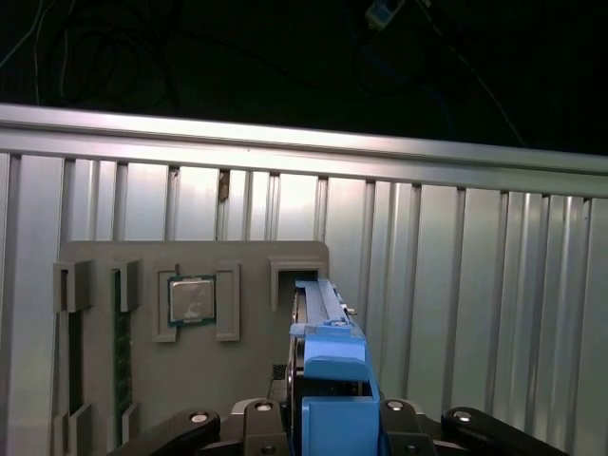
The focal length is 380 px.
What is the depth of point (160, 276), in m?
0.28
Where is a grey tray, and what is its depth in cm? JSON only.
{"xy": [252, 367], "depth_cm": 29.5}
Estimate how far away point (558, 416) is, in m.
0.33
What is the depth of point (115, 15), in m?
1.06
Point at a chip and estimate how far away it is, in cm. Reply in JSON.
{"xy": [192, 301], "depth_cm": 28.3}
